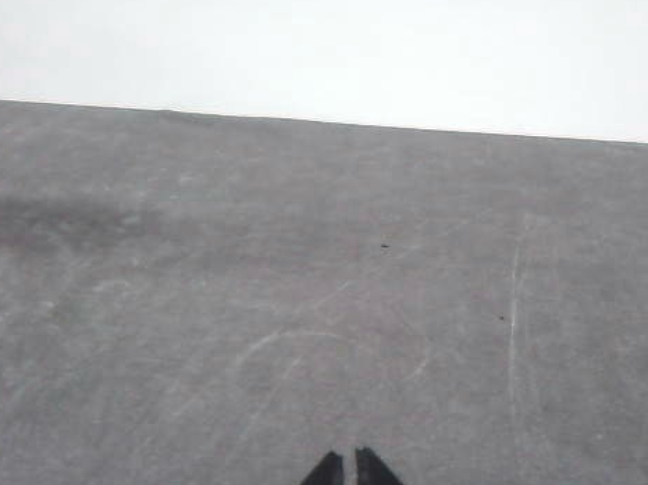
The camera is 203 millimetres above the work surface.
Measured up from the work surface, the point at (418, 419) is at 0 millimetres.
